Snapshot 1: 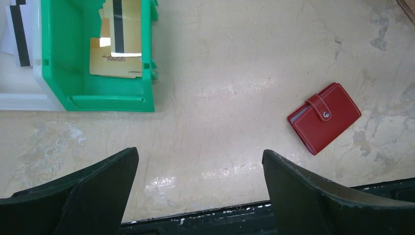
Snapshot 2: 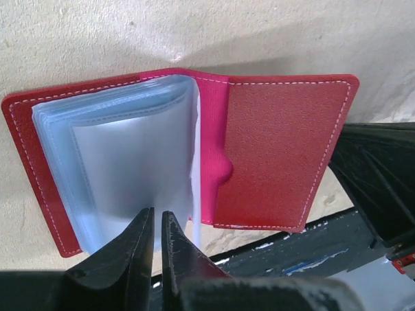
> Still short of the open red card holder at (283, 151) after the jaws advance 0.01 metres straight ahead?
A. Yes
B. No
A
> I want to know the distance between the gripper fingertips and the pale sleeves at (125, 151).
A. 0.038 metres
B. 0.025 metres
A
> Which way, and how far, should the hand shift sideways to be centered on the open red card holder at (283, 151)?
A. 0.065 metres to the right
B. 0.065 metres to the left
A
